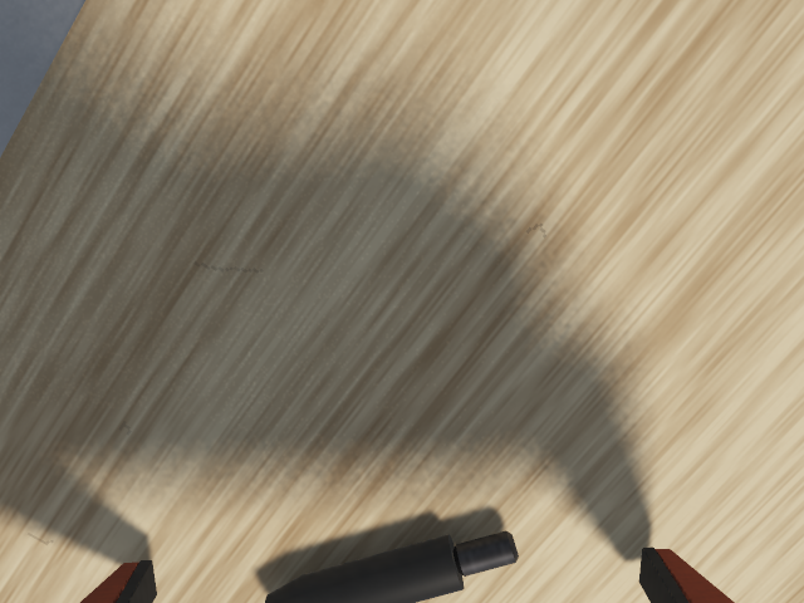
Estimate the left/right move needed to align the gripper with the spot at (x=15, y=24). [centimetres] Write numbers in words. Left: six centimetres
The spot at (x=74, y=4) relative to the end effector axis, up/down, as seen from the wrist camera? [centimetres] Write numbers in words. Up: ten centimetres
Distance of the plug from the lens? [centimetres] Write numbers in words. Eleven centimetres
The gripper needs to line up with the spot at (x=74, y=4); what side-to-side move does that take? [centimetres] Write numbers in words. Left: five centimetres
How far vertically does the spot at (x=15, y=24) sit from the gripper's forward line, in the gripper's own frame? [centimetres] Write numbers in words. Up: nine centimetres
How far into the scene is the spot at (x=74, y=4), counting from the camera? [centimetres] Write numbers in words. Nine centimetres
